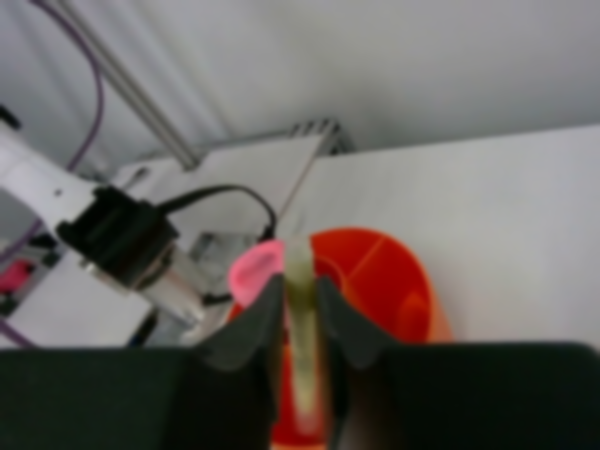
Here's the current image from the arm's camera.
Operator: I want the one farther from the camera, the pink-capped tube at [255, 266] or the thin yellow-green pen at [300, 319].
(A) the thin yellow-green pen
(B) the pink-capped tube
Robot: (B) the pink-capped tube
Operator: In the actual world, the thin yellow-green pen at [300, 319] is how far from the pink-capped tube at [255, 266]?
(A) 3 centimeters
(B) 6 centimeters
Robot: (B) 6 centimeters
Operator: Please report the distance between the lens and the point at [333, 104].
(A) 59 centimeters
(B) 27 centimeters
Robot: (A) 59 centimeters
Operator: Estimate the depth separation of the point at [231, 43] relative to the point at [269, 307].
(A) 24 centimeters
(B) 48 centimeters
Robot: (B) 48 centimeters
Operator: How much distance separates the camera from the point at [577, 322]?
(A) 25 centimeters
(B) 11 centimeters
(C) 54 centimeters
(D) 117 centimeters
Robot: (A) 25 centimeters
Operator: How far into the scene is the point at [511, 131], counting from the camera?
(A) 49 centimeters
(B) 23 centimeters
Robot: (A) 49 centimeters
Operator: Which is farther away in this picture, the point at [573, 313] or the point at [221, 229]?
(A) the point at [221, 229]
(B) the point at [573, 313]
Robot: (A) the point at [221, 229]
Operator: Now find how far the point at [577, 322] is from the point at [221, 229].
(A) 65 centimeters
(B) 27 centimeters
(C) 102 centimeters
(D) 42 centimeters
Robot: (D) 42 centimeters
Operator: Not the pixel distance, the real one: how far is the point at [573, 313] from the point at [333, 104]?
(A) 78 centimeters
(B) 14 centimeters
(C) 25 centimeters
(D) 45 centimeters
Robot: (D) 45 centimeters
